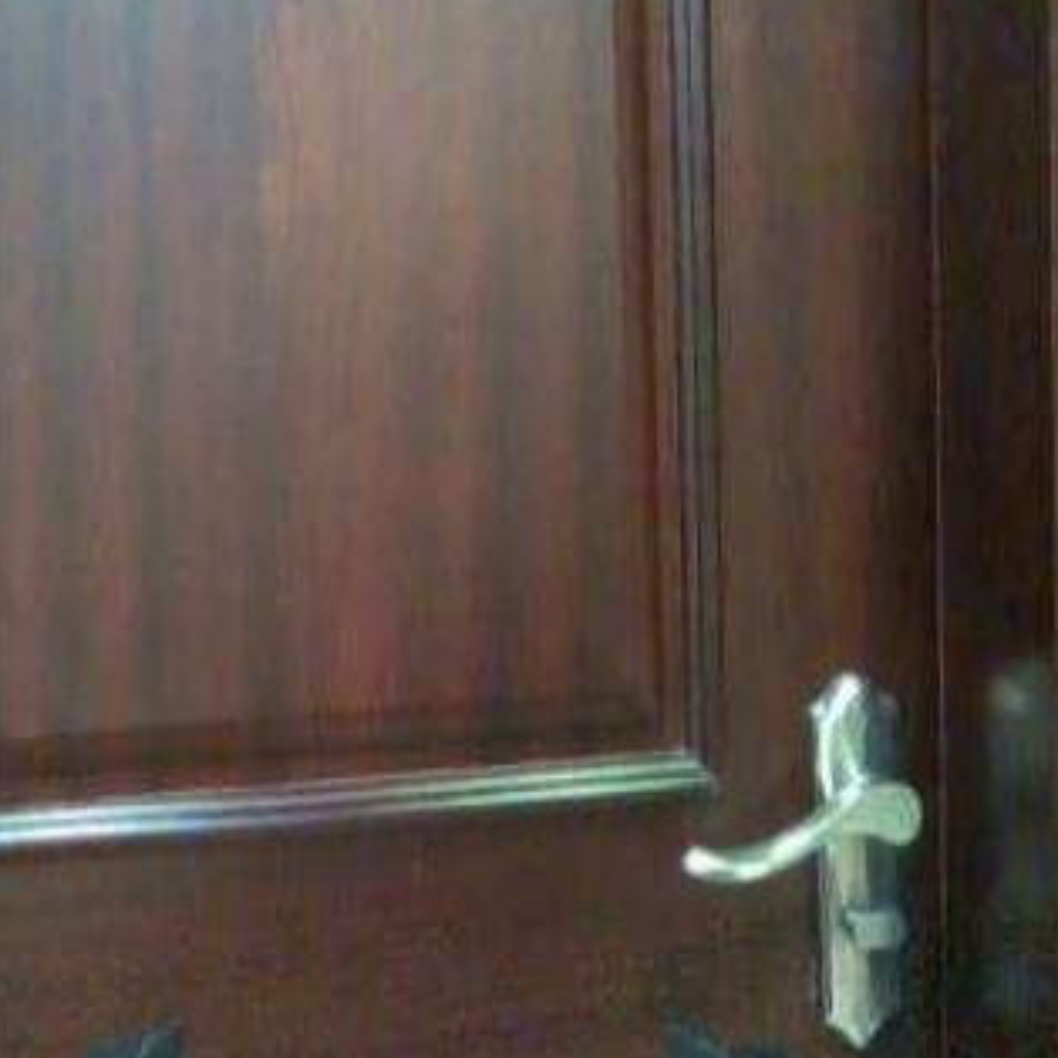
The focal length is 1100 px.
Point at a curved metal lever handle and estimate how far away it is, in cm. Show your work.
Location: (877, 810)
Endpoints: (686, 861), (922, 802)
Size in pixels = √((922 − 686)² + (861 − 802)²) = 243 px
Real size ≈ 11.5 cm
Distance = focal length × real size / size in pixels = 1100 × 11.5 / 243 = 52.1 cm
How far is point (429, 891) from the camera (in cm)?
57.0
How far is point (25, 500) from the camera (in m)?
0.56
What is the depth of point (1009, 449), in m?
0.50
